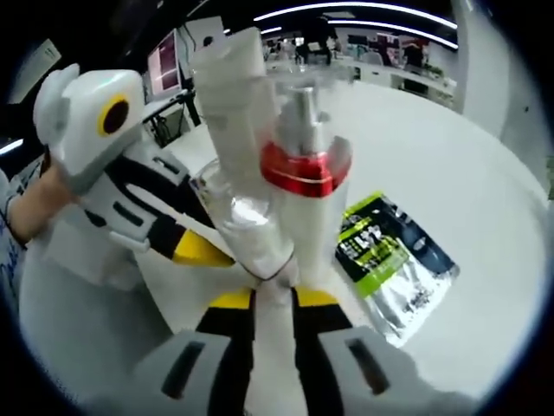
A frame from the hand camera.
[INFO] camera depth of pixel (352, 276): 15.3 centimeters
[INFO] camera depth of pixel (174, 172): 13.5 centimeters
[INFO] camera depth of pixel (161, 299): 16.3 centimeters
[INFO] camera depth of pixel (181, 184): 13.1 centimeters
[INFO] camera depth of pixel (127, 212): 9.3 centimeters
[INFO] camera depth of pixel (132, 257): 21.1 centimeters
